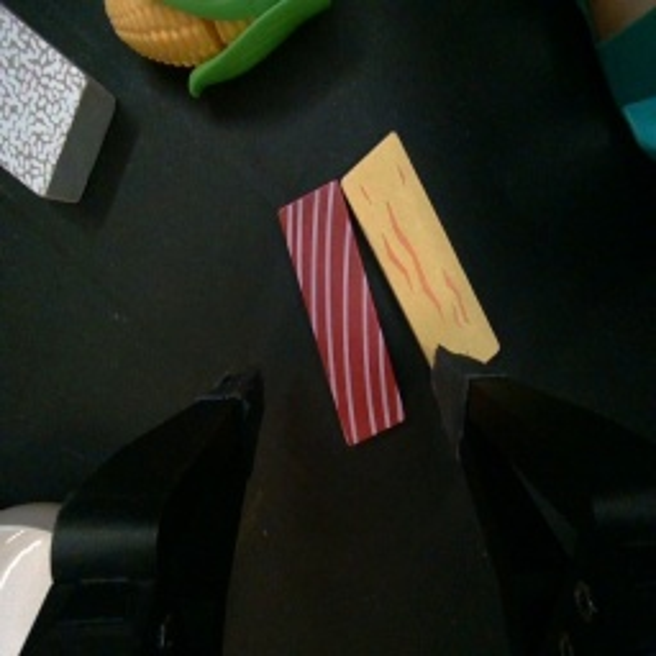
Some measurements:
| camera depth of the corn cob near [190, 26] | 13.6 cm |
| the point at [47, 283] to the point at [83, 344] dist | 2.5 cm |
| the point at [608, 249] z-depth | 15.7 cm |
